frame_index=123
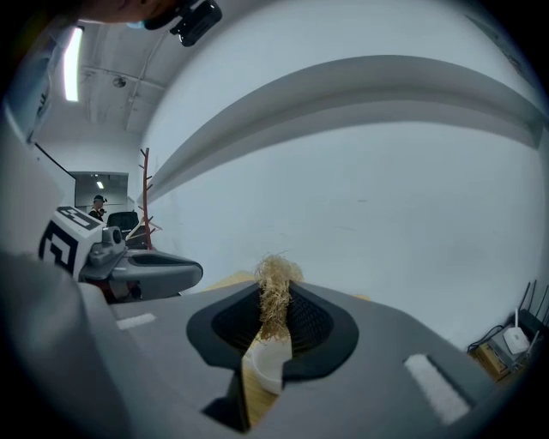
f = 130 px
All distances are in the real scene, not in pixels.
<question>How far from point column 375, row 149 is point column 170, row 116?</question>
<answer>About 1411 mm, straight-line.</answer>
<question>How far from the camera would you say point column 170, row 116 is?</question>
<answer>The camera is 739 mm from point column 170, row 116.</answer>
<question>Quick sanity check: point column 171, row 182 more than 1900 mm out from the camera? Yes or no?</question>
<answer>No.</answer>
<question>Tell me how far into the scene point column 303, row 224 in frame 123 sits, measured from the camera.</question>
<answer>Roughly 463 mm from the viewpoint.</answer>
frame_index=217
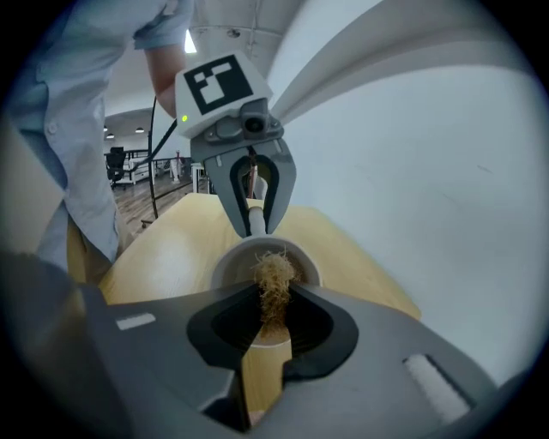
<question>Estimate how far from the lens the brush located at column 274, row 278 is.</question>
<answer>It's roughly 93 mm from the lens.</answer>
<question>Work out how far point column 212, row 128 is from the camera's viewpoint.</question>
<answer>It's about 114 mm away.</answer>
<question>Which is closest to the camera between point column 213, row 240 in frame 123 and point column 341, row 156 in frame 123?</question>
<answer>Point column 341, row 156 in frame 123, it seems.</answer>
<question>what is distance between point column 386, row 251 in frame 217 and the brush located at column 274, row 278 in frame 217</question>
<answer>The distance is about 374 mm.</answer>
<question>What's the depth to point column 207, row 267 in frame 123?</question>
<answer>Estimated at 816 mm.</answer>
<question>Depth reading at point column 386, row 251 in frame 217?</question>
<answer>Maybe 292 mm.</answer>
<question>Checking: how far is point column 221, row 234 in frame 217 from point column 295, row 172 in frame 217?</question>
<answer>Just about 248 mm.</answer>
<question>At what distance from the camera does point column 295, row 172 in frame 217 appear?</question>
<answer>It's about 141 mm away.</answer>
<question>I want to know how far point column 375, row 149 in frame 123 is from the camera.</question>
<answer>Roughly 317 mm from the viewpoint.</answer>
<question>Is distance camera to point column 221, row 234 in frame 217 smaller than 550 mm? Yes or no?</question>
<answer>Yes.</answer>
